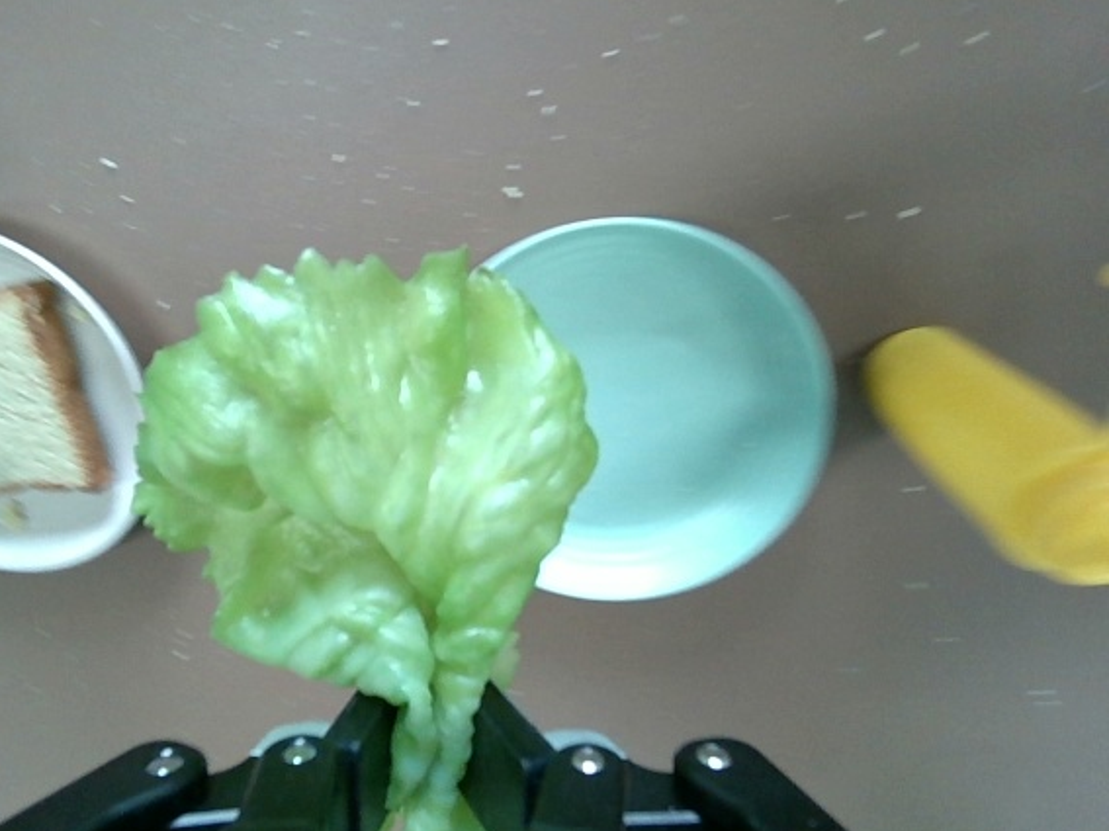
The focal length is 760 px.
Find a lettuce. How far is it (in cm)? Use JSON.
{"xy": [370, 521], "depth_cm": 12.1}
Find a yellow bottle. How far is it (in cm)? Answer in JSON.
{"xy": [996, 454], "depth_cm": 25.2}
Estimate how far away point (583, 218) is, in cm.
35.3
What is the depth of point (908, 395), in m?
0.323
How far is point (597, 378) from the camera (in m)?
0.378
